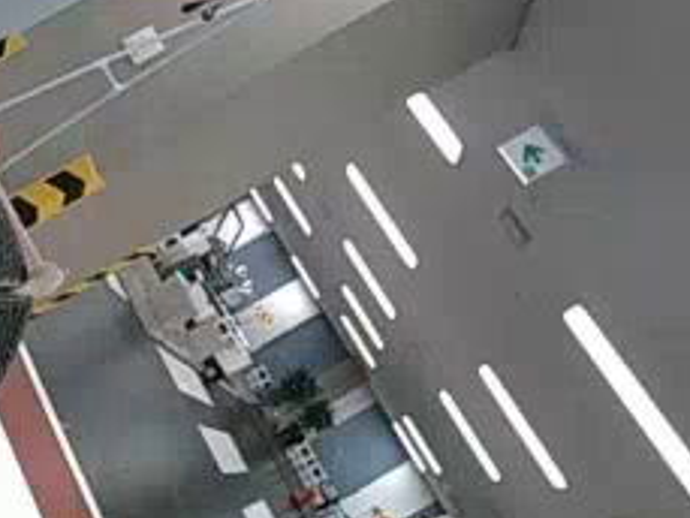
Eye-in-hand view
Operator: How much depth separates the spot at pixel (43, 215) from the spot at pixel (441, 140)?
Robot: The spot at pixel (441, 140) is more remote from the camera than the spot at pixel (43, 215) by 2.29 metres.
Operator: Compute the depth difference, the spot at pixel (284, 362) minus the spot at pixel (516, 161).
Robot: The additional distance from the camera to the spot at pixel (284, 362), beyond the spot at pixel (516, 161), is 11.59 metres.
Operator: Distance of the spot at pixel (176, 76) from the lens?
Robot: In camera coordinates, the spot at pixel (176, 76) has a depth of 2.25 metres.
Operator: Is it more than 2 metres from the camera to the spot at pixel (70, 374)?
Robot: Yes.
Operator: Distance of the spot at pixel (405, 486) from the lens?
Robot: Relative to the camera, the spot at pixel (405, 486) sits at a depth of 14.49 metres.
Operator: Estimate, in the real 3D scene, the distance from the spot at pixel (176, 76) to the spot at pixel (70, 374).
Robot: The spot at pixel (176, 76) and the spot at pixel (70, 374) are 1.97 metres apart.
